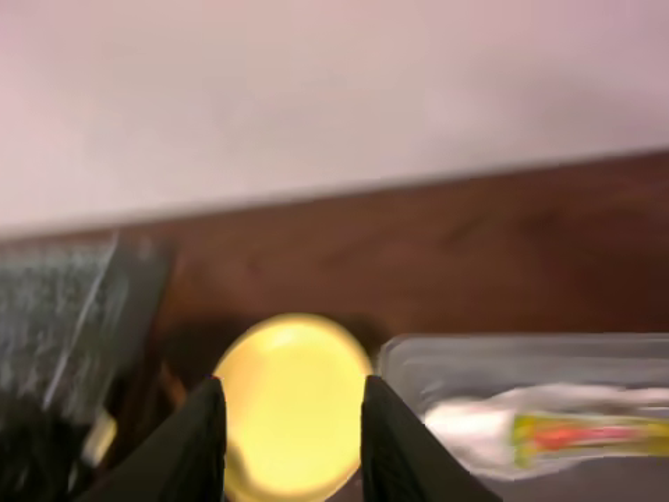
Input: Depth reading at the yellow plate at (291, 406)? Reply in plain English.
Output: Looks like 47 cm.
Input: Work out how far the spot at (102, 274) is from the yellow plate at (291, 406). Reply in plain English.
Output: It comes to 27 cm.
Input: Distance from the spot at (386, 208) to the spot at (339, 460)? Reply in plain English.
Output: About 30 cm, straight-line.
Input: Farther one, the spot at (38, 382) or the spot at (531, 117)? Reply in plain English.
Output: The spot at (38, 382) is more distant.
